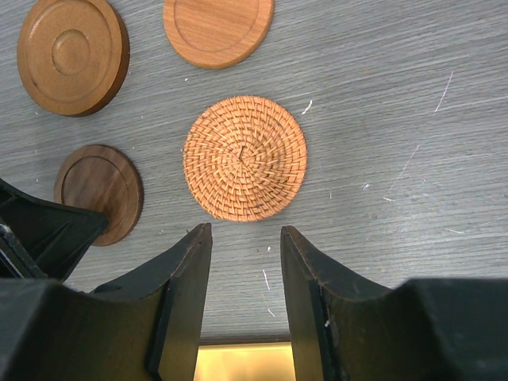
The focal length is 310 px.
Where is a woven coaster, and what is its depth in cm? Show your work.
Pixel: (244, 156)
Endpoints: (245, 95), (245, 221)
Size in the image = 221 - 95 = 126 px
Real size ≈ 9.7 cm
Distance = focal length * real size / size in the image = 310 * 9.7 / 126 = 23.9 cm
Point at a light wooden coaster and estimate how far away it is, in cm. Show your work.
Pixel: (217, 30)
Endpoints: (166, 34), (266, 34)
Size in the image = 266 - 166 = 100 px
Real size ≈ 8.1 cm
Distance = focal length * real size / size in the image = 310 * 8.1 / 100 = 25.1 cm
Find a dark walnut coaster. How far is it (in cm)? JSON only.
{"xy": [99, 190], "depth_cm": 27.3}
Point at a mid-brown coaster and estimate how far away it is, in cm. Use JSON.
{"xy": [73, 54], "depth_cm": 27.2}
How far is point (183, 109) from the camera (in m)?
0.257
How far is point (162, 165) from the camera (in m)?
0.264
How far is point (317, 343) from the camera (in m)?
0.066
